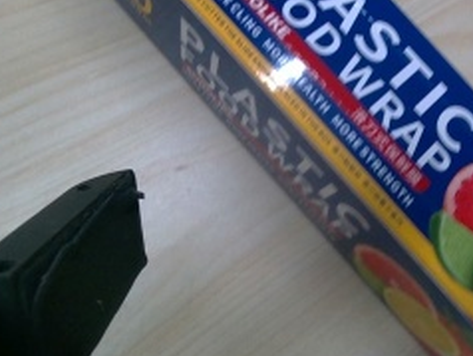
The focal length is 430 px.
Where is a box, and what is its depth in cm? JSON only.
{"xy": [340, 98], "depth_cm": 11.7}
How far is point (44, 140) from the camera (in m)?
0.146
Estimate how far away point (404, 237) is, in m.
0.113
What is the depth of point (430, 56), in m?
0.127
